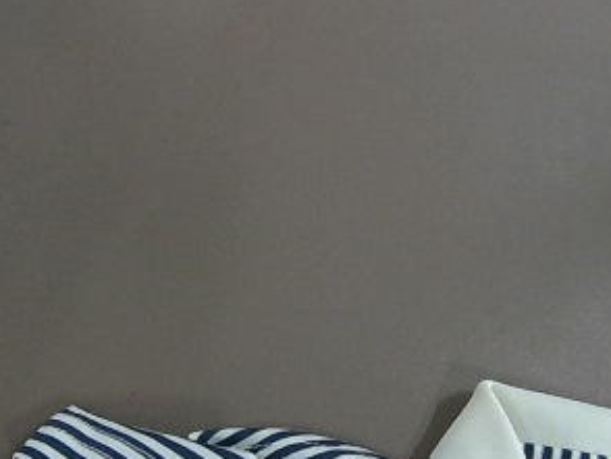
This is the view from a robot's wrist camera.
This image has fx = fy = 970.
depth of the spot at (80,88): 13.3in
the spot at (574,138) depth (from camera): 15.2in
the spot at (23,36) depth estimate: 13.4in
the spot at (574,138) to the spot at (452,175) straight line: 2.3in
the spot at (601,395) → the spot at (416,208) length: 3.8in
